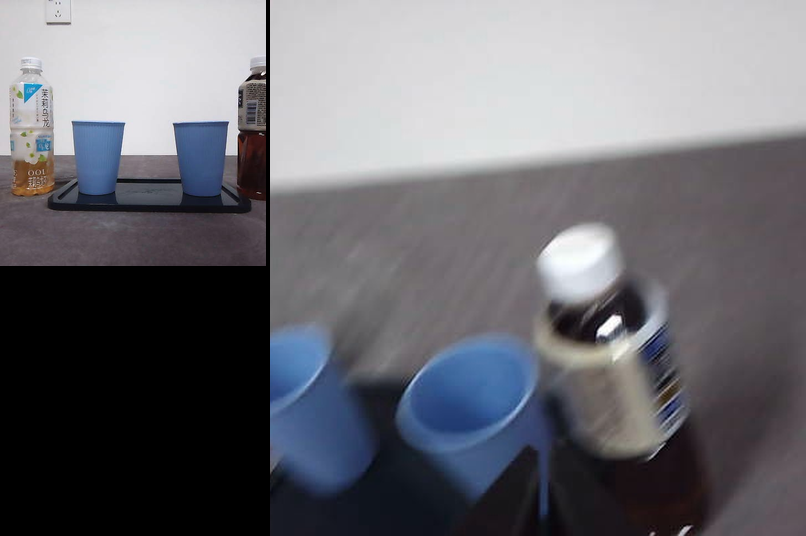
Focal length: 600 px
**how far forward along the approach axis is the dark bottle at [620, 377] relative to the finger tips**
0.130 m

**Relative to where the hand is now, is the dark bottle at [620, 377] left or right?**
Right

